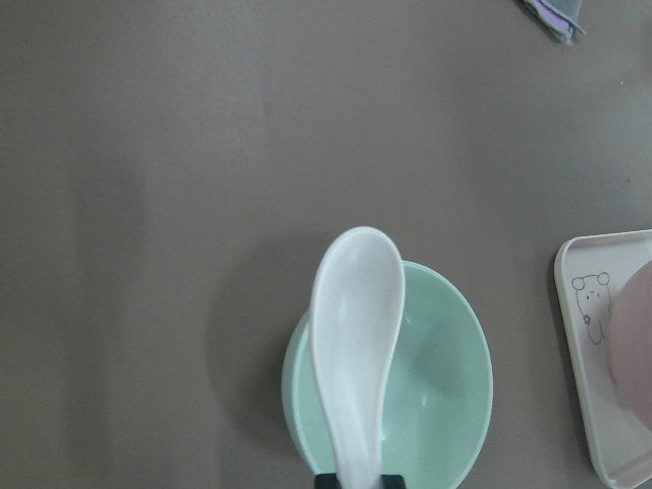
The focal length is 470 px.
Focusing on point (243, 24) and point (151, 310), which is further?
point (243, 24)

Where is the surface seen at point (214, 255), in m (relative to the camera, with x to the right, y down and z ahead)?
(-0.065, 0.005, 0.276)

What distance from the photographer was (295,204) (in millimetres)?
308

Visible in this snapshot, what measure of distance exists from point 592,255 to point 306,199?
0.996 feet

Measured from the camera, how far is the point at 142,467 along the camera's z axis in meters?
0.238

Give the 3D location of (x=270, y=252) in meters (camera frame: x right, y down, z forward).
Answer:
(-0.035, 0.003, 0.294)

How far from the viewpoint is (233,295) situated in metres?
0.277

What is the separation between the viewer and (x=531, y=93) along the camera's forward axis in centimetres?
45.4

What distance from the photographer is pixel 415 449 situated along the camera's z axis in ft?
0.946

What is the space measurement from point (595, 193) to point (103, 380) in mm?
468

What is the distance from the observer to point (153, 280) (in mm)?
257

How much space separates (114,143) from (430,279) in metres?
0.195

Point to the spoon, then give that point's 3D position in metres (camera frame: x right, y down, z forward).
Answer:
[352, 326], at (0.010, 0.029, 0.173)

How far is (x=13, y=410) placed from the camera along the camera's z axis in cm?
21.7

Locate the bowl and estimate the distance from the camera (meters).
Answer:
(438, 397), 0.302 meters

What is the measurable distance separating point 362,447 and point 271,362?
0.137 m

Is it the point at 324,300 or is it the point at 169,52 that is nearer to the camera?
the point at 324,300

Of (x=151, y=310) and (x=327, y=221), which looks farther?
(x=327, y=221)

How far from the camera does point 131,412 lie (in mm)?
241
